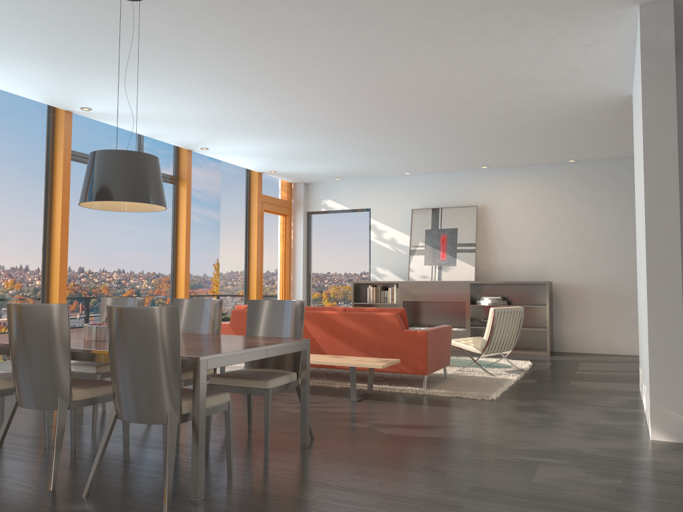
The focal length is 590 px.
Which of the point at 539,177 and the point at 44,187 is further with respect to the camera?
the point at 539,177

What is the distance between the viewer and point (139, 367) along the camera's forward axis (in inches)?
114

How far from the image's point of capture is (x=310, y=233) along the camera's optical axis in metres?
12.0

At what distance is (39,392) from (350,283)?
8526 millimetres

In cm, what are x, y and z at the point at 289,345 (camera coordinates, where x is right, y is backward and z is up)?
(-33, -377, -60)

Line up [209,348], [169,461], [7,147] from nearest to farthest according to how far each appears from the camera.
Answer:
[169,461] < [209,348] < [7,147]

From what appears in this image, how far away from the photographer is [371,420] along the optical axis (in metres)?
4.72

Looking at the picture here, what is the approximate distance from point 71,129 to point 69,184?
66 cm

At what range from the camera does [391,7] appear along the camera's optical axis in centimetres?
440

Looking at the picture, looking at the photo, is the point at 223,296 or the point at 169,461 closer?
the point at 169,461

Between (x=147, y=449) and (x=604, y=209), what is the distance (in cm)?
825

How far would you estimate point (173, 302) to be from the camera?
15.2ft

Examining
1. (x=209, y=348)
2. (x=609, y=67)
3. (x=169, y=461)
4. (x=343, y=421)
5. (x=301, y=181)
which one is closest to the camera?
(x=169, y=461)

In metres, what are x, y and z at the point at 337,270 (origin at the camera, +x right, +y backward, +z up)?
(-0.09, -11.70, -0.39)

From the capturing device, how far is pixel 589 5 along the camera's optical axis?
4358 mm

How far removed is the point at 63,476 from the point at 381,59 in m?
4.15

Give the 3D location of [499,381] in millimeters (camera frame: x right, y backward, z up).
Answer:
(1714, -6426, -1422)

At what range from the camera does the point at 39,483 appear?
3.18m

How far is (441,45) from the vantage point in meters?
5.09

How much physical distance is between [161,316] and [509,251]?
27.2 feet

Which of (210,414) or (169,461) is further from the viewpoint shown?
(210,414)

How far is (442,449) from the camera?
153 inches

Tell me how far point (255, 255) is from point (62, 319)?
7.51 metres
